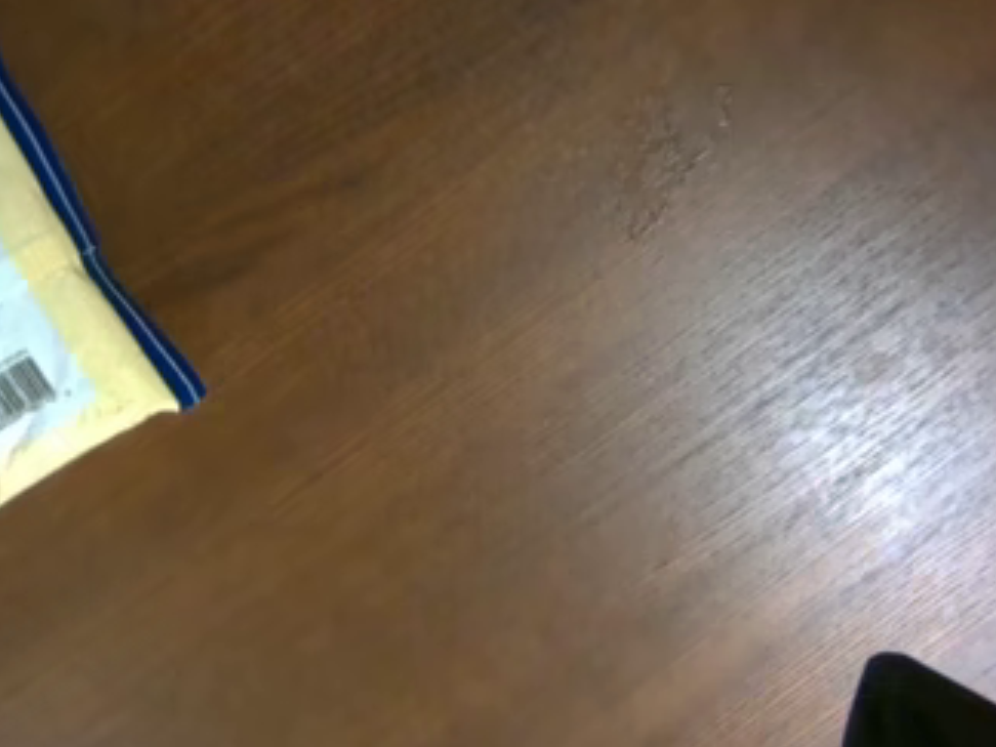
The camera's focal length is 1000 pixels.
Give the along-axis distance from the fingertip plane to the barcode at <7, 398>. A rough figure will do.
20 cm
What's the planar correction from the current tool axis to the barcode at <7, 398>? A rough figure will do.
left 11 cm; down 7 cm
